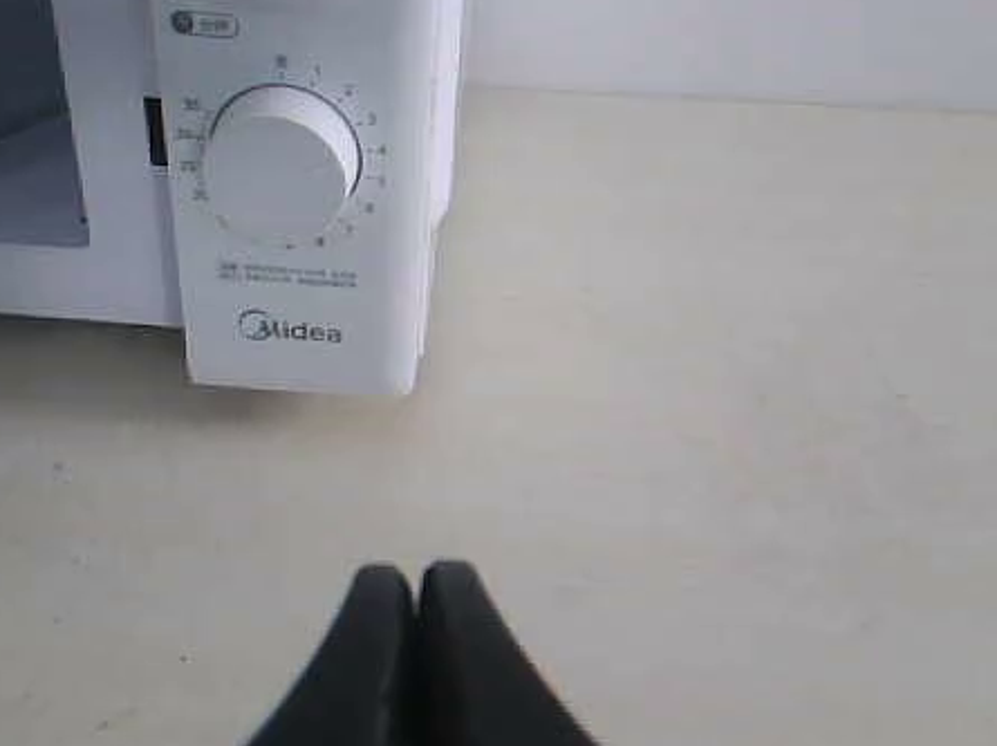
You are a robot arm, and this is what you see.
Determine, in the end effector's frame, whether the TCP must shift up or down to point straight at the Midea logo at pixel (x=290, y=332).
For pointing at the Midea logo at pixel (x=290, y=332), the required vertical shift in the gripper frame is down.
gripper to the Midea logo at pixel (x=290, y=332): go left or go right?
The Midea logo at pixel (x=290, y=332) lies to the gripper's left.
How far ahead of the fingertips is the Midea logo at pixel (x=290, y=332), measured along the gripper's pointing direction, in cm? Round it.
In the gripper's forward direction, the gap from the tips to the Midea logo at pixel (x=290, y=332) measures 25 cm.
